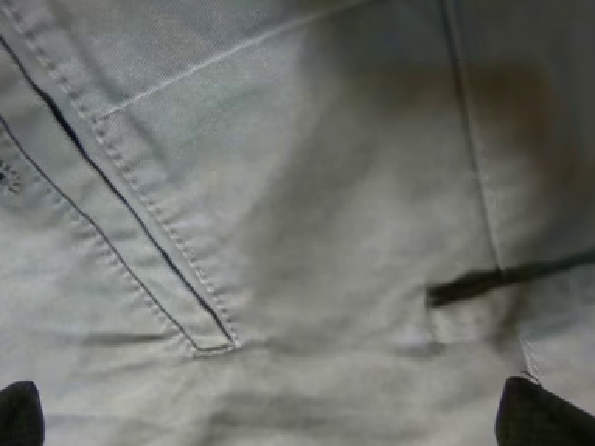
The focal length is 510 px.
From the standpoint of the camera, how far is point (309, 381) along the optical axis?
0.142 meters

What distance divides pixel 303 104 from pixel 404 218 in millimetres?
34

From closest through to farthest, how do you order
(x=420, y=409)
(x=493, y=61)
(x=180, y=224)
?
(x=493, y=61) < (x=180, y=224) < (x=420, y=409)

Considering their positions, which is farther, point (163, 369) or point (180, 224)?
point (163, 369)

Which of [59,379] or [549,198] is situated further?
[59,379]

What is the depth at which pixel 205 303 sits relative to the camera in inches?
4.97

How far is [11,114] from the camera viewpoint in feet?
0.315

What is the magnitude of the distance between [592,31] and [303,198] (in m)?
0.059

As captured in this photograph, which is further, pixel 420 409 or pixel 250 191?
pixel 420 409

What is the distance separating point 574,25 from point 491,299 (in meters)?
0.059

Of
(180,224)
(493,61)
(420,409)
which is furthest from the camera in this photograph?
(420,409)

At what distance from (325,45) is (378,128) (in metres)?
0.019

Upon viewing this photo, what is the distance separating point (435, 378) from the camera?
131 mm

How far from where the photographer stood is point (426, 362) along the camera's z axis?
129 millimetres

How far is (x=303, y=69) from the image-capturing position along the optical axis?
92 millimetres

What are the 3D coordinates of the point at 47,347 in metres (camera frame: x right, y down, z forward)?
(-0.070, 0.035, 0.135)

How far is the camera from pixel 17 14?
0.280 feet

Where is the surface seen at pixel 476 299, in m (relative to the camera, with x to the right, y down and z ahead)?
(0.041, 0.018, 0.118)

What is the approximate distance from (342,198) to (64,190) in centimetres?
6.0

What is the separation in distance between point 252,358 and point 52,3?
97 millimetres

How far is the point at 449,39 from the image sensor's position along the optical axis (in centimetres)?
8.9

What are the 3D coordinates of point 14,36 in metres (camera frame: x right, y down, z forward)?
(-0.051, -0.033, 0.088)

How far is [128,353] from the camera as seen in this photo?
0.137 meters
